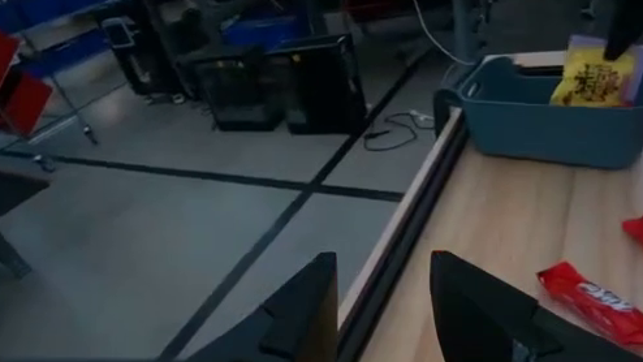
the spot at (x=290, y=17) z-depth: 317.1 cm
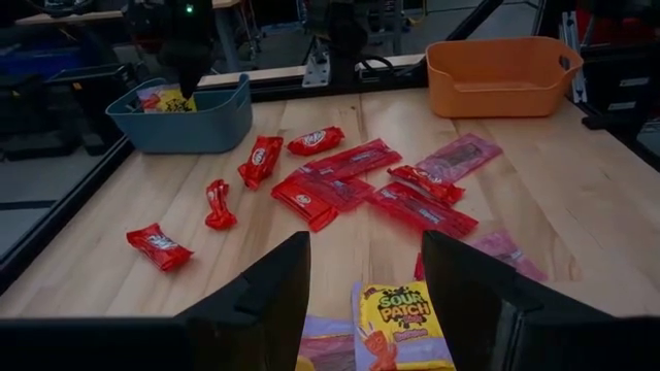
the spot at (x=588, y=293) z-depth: 27.6 cm
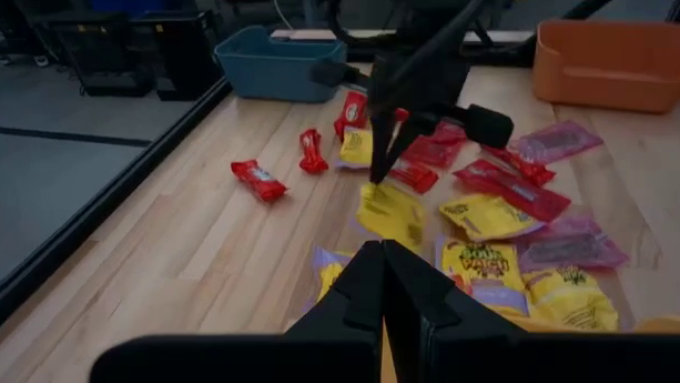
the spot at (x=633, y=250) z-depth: 32.6 cm
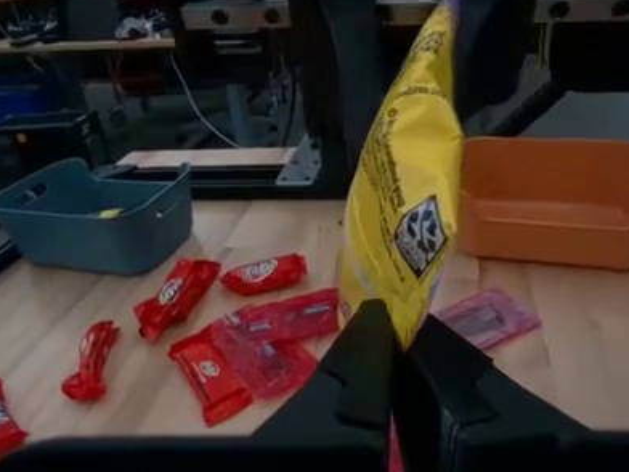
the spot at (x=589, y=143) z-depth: 53.4 cm
